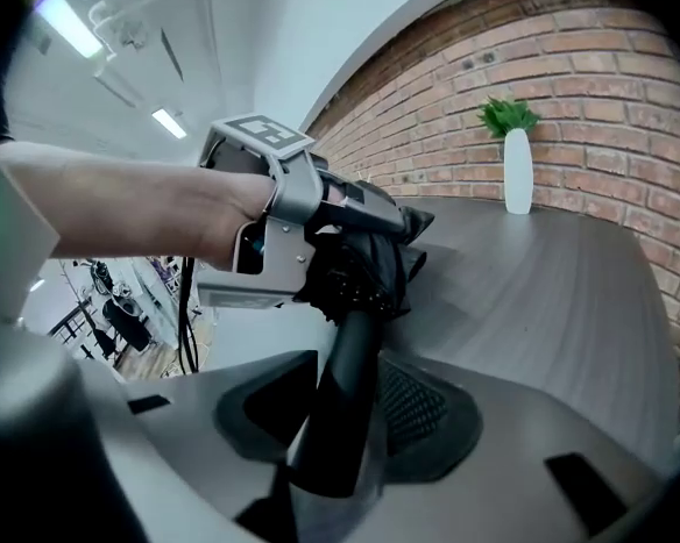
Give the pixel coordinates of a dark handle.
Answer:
[345,369]

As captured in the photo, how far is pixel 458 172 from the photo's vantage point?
50.9 cm

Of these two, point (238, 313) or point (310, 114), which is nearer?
point (238, 313)

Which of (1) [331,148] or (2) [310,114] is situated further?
(1) [331,148]

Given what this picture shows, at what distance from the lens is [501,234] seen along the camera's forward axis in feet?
0.887

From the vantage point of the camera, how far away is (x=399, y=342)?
6.78 inches

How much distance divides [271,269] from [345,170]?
4.288 ft

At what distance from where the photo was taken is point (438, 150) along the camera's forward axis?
1.740ft

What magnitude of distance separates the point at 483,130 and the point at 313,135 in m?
1.430

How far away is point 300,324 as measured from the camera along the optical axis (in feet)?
0.782

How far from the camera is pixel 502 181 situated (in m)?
0.385

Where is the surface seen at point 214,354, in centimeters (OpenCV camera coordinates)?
(-20.5, 13.6, 24.1)

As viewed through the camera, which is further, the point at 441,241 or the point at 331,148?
the point at 331,148

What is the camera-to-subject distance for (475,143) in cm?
39.7

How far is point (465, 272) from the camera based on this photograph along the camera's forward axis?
22.4 centimetres

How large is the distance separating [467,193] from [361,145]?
690 millimetres

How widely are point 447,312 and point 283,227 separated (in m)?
0.192

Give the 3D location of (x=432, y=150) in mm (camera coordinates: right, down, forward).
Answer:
(360, -474, 550)
